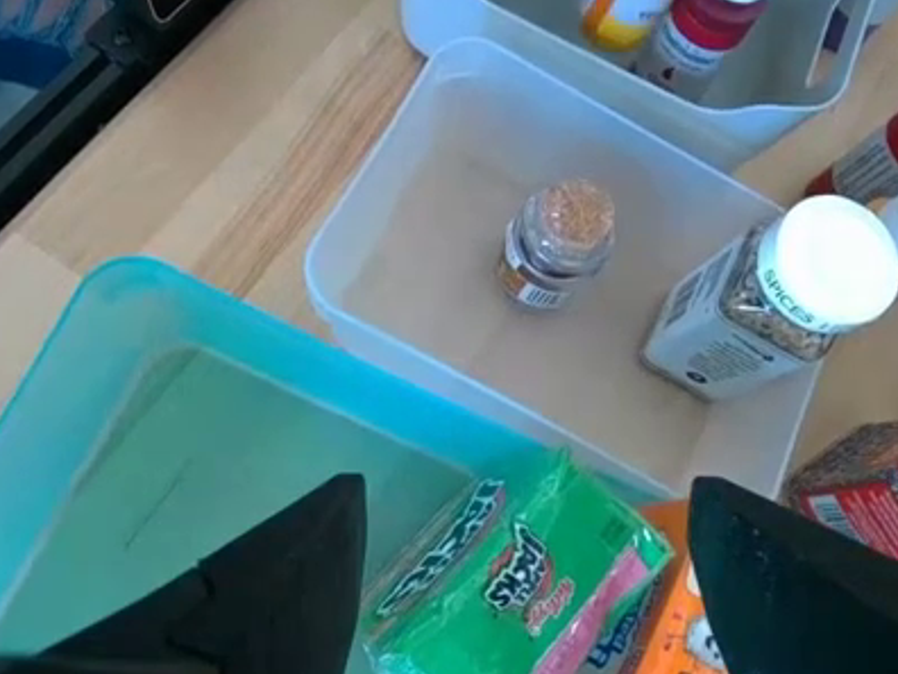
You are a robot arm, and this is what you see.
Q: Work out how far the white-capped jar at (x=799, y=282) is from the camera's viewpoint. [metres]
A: 0.23 metres
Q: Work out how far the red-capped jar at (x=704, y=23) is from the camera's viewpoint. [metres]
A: 0.29 metres
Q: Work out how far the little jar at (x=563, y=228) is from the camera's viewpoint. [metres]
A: 0.28 metres
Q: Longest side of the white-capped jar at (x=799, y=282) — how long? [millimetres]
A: 105 millimetres
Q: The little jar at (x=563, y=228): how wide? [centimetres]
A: 4 centimetres
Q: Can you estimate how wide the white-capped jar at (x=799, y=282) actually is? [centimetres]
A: 5 centimetres
